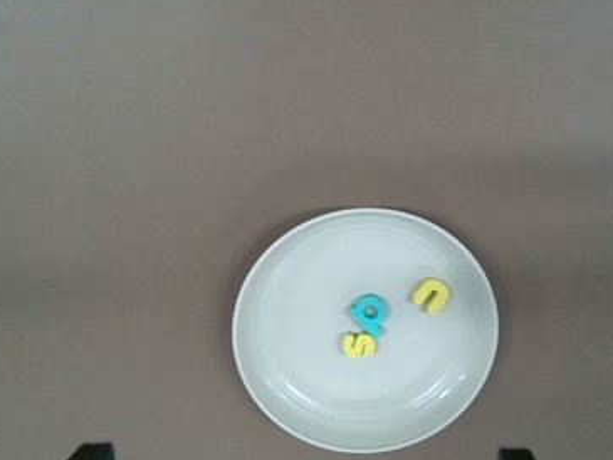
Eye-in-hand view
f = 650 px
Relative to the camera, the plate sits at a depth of 0.497 m.
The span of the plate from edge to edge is 0.199 m.
